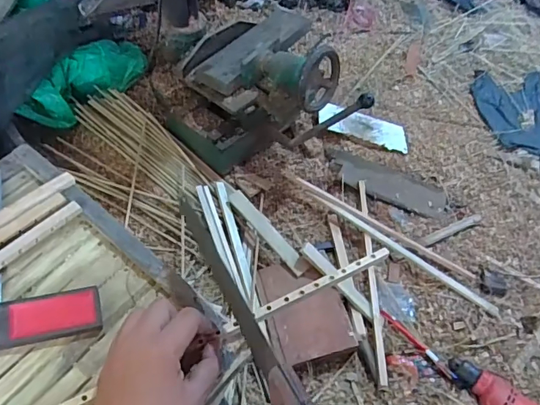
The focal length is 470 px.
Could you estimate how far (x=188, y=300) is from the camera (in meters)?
0.46

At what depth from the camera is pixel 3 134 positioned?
88.7 centimetres

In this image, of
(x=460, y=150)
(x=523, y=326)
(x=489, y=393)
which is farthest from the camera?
(x=460, y=150)

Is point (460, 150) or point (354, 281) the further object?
point (460, 150)

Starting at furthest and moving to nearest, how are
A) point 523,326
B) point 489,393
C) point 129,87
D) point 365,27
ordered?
point 365,27, point 129,87, point 523,326, point 489,393

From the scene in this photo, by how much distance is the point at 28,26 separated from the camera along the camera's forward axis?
0.92 m

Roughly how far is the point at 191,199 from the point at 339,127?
0.39 metres

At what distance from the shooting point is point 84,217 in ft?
1.65

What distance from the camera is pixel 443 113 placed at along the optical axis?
1218 mm

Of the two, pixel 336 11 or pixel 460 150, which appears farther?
pixel 336 11

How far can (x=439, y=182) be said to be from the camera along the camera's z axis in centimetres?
107.0

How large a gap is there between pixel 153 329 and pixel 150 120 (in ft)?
2.15

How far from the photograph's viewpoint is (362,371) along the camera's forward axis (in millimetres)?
797

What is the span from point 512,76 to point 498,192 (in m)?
0.46

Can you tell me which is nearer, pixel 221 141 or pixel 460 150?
pixel 221 141

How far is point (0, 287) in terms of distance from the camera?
44.5 cm

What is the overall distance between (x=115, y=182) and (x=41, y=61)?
0.949 feet

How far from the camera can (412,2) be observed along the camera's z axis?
5.071 feet

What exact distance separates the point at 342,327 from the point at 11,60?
2.592 feet

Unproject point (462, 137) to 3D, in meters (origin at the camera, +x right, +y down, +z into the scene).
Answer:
(0.471, -0.158, 1.167)

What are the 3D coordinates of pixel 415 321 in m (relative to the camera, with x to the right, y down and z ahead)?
(0.264, 0.216, 0.861)

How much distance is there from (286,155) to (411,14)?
0.80 metres

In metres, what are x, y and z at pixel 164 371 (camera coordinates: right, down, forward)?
(-0.081, 0.129, 0.362)
